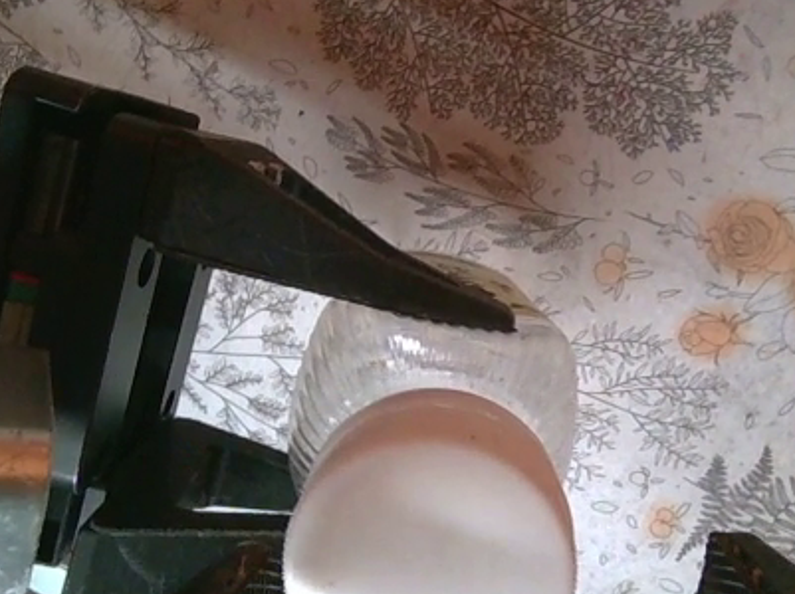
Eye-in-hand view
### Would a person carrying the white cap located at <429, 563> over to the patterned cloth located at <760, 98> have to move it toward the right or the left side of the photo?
right

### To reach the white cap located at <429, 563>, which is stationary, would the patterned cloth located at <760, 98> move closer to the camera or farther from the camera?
closer

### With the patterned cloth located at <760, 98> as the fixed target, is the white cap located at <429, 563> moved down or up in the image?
up

